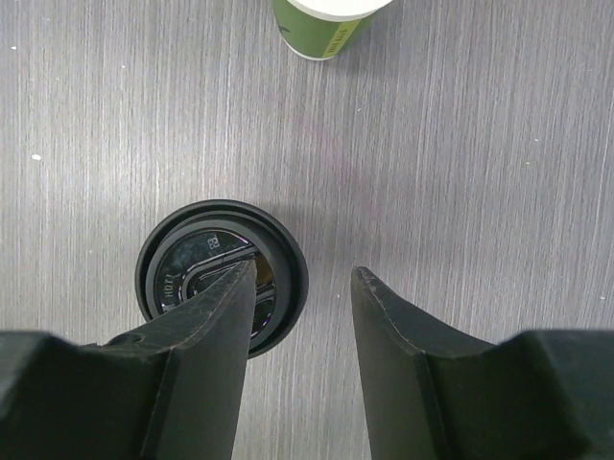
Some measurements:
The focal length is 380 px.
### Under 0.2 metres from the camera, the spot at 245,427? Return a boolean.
False

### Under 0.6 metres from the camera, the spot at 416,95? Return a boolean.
True

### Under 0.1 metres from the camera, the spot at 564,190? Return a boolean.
False

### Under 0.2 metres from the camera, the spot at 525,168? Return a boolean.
False

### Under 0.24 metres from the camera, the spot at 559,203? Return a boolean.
False

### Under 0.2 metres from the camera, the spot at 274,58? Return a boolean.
False

